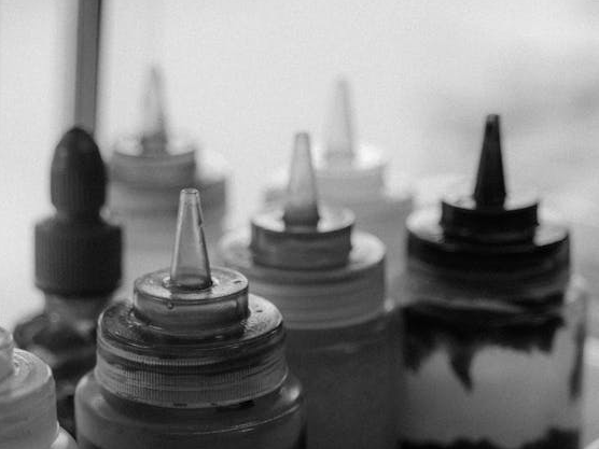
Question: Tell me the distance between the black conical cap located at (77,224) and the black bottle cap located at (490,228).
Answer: 15.6 cm

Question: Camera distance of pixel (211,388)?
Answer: 70.7 cm

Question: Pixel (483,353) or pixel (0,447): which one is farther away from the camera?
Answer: Pixel (483,353)

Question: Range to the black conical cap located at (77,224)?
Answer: 79.8 cm

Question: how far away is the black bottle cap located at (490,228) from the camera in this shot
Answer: 83.2 cm

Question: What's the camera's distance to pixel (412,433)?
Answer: 85.5 cm

